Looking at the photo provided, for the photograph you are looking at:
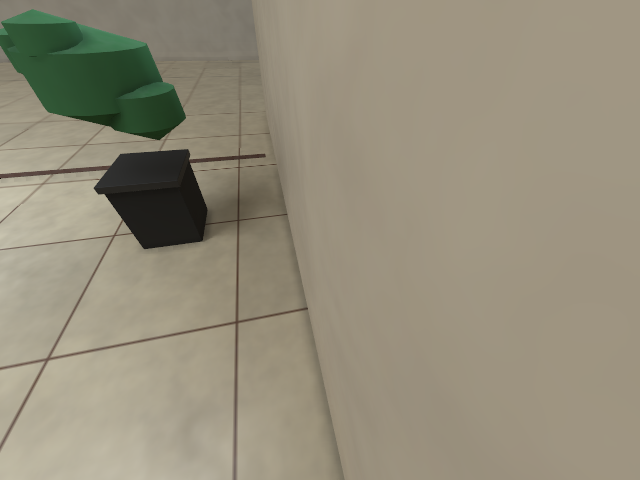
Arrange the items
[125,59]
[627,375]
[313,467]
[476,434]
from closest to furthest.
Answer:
[627,375]
[476,434]
[313,467]
[125,59]

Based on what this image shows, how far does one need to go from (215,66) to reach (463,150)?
5.52 m

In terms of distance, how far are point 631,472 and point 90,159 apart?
8.275 feet

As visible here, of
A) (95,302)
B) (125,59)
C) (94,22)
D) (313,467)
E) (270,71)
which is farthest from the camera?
(94,22)

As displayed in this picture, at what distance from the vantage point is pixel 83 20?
12.968 ft

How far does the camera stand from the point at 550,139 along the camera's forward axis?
7.0 cm

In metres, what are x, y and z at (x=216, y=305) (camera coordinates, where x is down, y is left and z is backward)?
(0.257, 0.406, -0.941)

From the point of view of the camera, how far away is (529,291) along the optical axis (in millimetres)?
82

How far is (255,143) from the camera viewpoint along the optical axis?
2016 mm

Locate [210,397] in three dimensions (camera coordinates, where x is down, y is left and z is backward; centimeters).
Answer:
(47.5, 33.0, -72.4)

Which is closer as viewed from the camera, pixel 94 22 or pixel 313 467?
pixel 313 467

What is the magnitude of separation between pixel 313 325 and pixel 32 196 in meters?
1.86

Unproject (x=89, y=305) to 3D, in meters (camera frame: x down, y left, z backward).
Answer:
(0.254, 0.892, -0.928)

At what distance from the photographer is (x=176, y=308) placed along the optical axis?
36.55 inches

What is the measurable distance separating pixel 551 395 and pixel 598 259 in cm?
5.0

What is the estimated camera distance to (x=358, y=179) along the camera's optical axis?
0.22 metres

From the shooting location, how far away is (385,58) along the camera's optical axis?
5.85 inches

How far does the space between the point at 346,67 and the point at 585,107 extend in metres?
0.20

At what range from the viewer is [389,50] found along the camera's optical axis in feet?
0.47

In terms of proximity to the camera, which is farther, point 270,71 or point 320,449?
point 270,71

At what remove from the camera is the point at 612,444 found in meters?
0.07

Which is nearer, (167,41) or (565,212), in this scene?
(565,212)

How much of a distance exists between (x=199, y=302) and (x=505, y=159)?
1.06 meters
